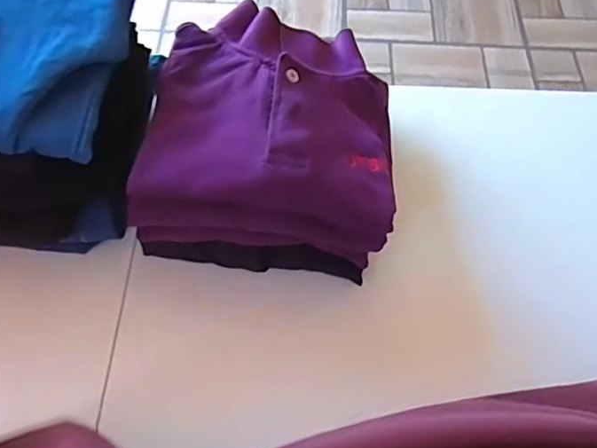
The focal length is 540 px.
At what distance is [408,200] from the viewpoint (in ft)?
1.88

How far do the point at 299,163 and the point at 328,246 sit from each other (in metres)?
0.10

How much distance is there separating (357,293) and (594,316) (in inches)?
12.24

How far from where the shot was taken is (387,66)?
5.474 ft

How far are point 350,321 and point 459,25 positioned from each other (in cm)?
149.0

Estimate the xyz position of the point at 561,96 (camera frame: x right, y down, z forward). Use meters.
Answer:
(0.325, -0.157, 0.659)

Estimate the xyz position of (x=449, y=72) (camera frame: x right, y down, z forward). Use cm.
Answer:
(48.2, -48.5, 170.7)

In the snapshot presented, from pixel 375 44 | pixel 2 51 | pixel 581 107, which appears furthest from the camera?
pixel 375 44

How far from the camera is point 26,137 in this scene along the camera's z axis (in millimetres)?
425

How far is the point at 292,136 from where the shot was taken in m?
0.44

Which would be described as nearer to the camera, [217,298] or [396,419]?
[396,419]

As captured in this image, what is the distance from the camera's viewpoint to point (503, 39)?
177.2 centimetres

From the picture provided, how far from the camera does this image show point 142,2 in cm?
182.0

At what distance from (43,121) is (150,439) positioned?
0.36m

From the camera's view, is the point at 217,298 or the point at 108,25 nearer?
the point at 108,25

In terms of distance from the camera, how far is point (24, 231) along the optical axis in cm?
51.6

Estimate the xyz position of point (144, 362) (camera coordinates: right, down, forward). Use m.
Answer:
(-0.174, 0.156, 0.610)

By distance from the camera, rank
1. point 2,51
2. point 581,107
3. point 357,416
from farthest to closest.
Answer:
point 581,107 > point 357,416 > point 2,51

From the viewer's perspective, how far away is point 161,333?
0.62 meters

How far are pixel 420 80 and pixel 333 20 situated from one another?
1.267 ft

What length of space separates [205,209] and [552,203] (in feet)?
1.44

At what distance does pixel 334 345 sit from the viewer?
61.0 centimetres

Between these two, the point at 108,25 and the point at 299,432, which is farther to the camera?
the point at 299,432
